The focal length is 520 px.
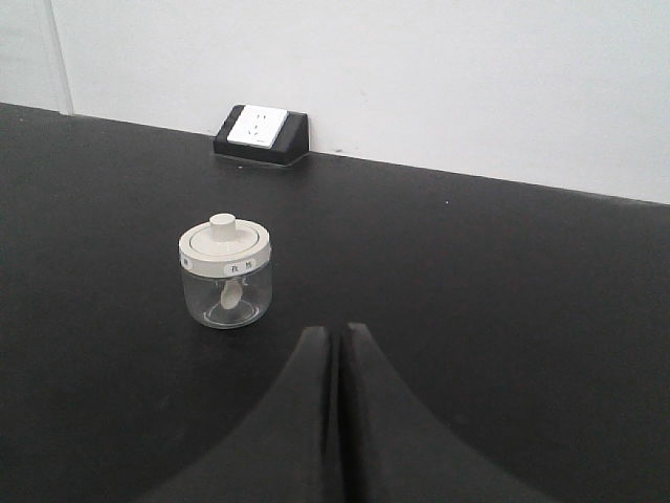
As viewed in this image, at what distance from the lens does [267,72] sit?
2.967 feet

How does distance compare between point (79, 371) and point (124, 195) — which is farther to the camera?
point (124, 195)

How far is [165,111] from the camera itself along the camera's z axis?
1027 millimetres

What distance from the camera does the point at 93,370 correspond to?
16.77 inches

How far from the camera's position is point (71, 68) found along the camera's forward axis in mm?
1072

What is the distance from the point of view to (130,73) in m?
1.021

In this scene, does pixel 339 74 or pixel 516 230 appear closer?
pixel 516 230

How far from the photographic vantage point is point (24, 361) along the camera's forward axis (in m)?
0.435

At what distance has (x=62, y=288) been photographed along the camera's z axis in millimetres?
530

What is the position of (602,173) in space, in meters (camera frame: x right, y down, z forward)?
(0.397, -0.089, 0.763)

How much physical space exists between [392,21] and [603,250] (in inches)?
17.52

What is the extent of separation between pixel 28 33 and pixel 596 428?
120.8cm

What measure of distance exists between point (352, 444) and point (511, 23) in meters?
0.748

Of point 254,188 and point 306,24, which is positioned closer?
point 254,188

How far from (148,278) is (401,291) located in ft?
0.880

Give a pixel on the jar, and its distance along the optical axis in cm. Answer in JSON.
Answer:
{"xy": [225, 271], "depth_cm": 43.2}

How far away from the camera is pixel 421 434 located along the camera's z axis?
7.5 centimetres

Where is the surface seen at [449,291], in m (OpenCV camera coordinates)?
(0.121, 0.060, 0.535)
